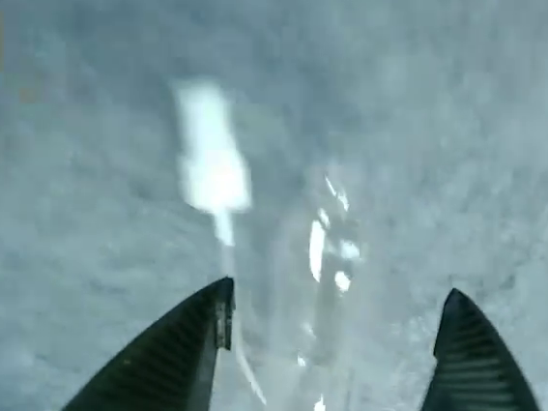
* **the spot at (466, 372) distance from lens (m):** 0.09
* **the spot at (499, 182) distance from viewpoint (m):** 0.17
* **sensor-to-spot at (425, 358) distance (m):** 0.21
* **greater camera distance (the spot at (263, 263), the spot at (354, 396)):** spot at (354, 396)
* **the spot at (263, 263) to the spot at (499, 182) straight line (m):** 0.10
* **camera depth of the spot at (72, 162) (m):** 0.18
